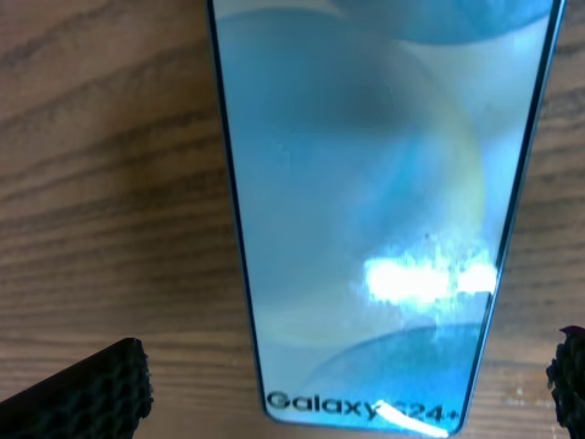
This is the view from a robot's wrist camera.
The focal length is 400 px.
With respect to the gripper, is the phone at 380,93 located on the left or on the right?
Right
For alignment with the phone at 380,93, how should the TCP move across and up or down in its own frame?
Right: 0.4 inches, up: 2.3 inches
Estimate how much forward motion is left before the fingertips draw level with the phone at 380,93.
0.9 inches
